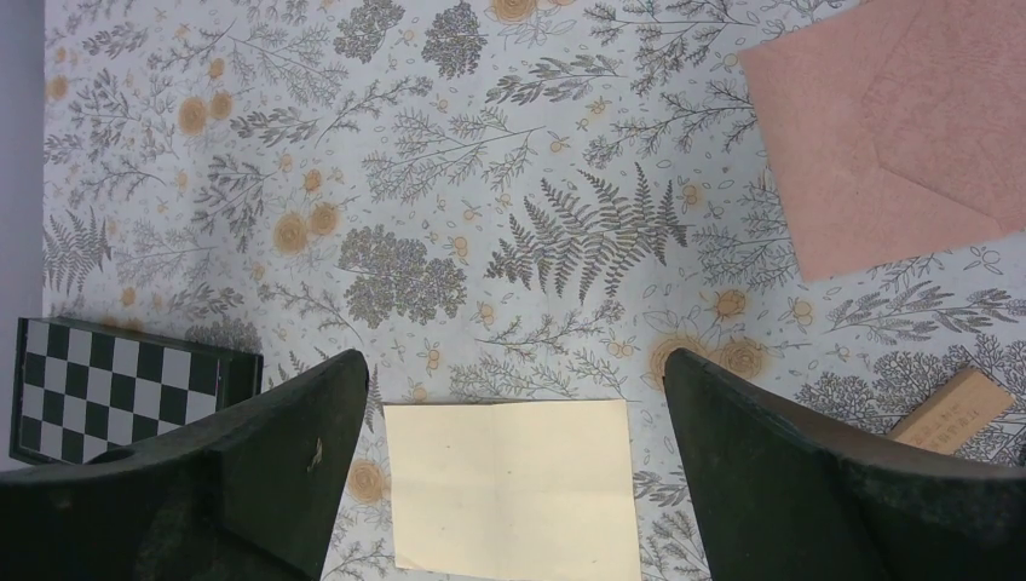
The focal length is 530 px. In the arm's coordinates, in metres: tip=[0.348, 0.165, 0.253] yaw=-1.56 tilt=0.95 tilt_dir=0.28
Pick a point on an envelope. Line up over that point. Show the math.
Envelope: pixel (889, 142)
Spot straight below the gripper: (638, 327)
Gap right in the picture ≈ 0.160 m
Gap up in the picture ≈ 0.118 m
Picture right, in the arm's axes = (cos(yaw), sin(yaw)) = (cos(-1.56), sin(-1.56)) = (0.011, -1.000)
Picture up, in the arm's axes = (-sin(yaw), cos(yaw)) = (1.000, 0.011)
Move = gap right × picture right + gap up × picture up = 0.160 × (0.011, -1.000) + 0.118 × (1.000, 0.011) = (0.120, -0.159) m
New position = tip + move = (0.348, 0.165) + (0.120, -0.159) = (0.468, 0.006) m
Length of the move = √(0.120² + (-0.159)²) = 0.199 m
Lined up before the move (within 0.02 m)? 0.199 ≥ 0.02, so no
